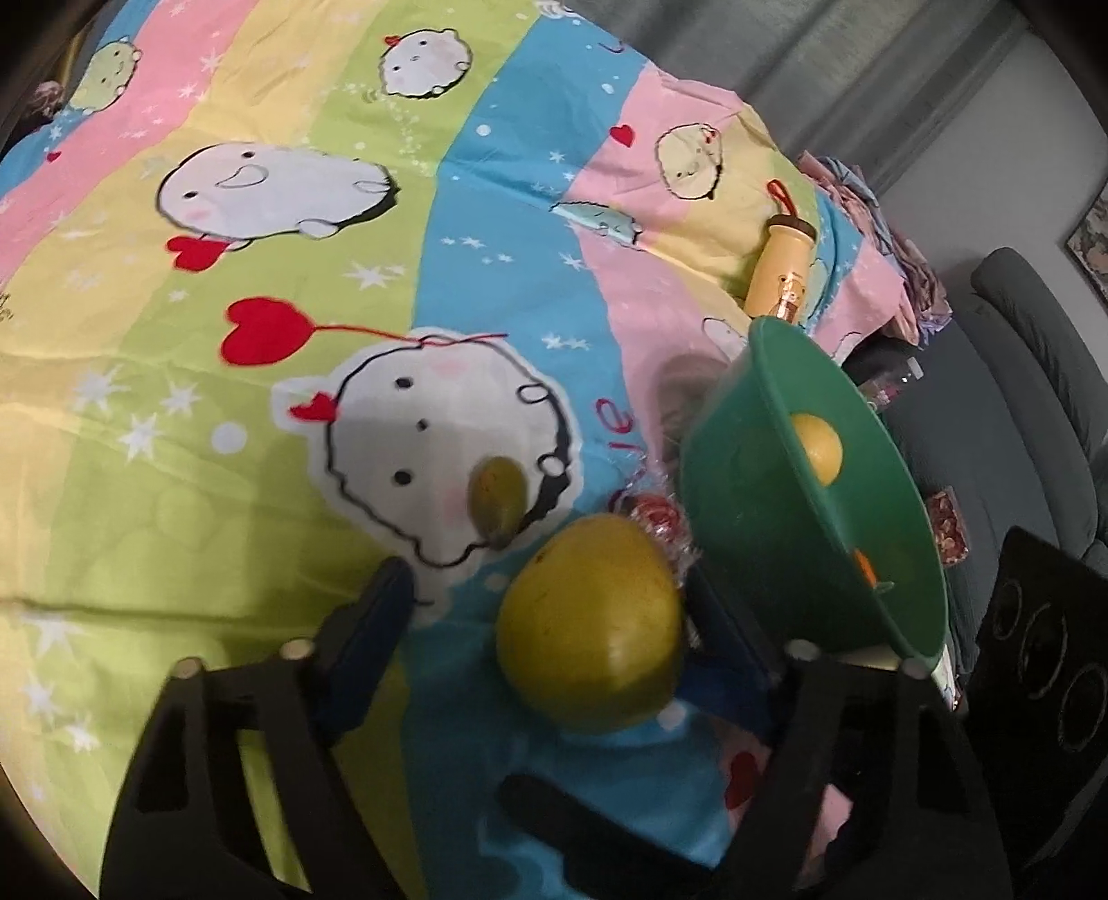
Which way would you flick the yellow bottle at (x=780, y=273), left or right from the camera's view, to shrink its gap to the big yellow-green pear-like fruit at (x=589, y=627)?
left
After turning the picture upside down, would the yellow bottle at (x=780, y=273) end up nearer the bottom edge than the small green fruit at (x=496, y=498)?
yes
If the small green fruit at (x=496, y=498) and the yellow bottle at (x=780, y=273) swapped places, which way would the yellow bottle at (x=780, y=273) have to move across the image, right or left?
left
If you set aside whichever of the big yellow-green pear-like fruit at (x=589, y=627) and the yellow bottle at (x=780, y=273) is farther from the camera, is the big yellow-green pear-like fruit at (x=589, y=627) what remains?
yes
